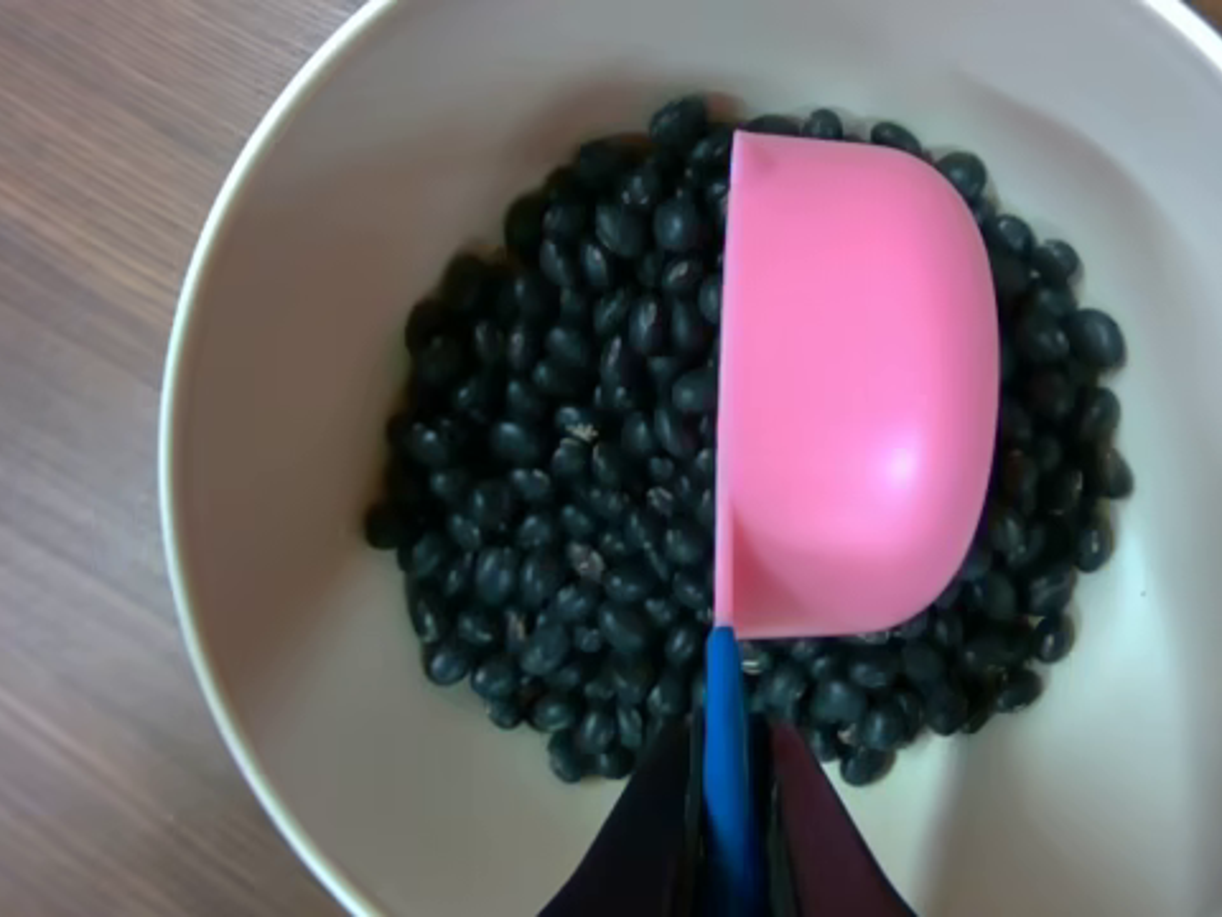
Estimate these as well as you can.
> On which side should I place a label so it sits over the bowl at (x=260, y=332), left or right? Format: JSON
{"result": "left"}
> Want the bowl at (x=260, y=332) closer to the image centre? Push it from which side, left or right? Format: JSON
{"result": "left"}
